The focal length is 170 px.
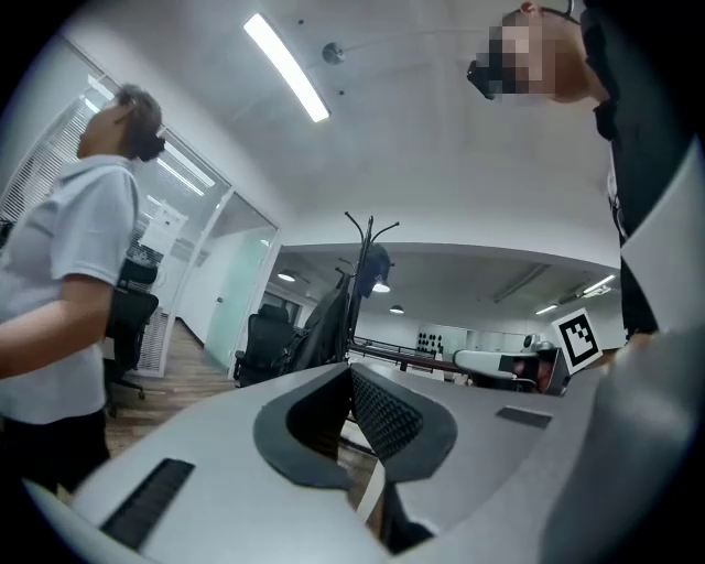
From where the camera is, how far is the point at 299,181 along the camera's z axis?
2438mm

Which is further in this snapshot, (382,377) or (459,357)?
(459,357)

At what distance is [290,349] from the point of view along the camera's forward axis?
0.627 metres

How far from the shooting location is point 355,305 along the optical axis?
0.771 metres

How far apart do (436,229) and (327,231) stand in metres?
1.399

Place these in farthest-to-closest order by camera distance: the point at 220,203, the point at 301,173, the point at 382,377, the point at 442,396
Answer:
1. the point at 301,173
2. the point at 220,203
3. the point at 382,377
4. the point at 442,396

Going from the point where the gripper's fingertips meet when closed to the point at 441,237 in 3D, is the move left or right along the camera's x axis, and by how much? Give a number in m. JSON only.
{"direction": "right", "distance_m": 0.982}

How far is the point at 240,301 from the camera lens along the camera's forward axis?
6.730 ft

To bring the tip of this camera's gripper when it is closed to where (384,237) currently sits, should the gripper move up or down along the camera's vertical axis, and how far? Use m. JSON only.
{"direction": "up", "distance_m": 0.568}

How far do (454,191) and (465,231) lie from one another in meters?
0.690

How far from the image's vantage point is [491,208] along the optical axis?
1.500 meters

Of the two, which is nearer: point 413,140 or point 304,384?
point 304,384

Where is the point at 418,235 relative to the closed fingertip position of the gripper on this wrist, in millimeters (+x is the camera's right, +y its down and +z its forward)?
(761, -568, 1617)

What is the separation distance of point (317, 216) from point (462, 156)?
235.8cm

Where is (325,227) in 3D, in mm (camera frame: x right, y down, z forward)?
(-330, -778, 2310)

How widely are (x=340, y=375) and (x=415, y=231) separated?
1.927 m

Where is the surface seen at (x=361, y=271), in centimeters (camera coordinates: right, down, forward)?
(6.3, -4.8, 78.6)

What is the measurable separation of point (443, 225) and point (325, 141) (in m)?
1.950

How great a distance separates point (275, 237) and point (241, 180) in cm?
91.6

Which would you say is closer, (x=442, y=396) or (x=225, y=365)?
(x=442, y=396)

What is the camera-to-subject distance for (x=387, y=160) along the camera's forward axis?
2191 millimetres

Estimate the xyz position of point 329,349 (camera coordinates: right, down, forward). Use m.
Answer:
(-0.070, 0.257, 0.598)

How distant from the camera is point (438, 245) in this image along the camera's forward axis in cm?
162.6

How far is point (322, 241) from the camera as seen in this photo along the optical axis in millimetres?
2221

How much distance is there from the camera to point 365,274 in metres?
0.748

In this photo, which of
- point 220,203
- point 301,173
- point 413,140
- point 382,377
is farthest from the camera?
point 301,173

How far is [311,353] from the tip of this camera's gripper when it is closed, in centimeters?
50.6
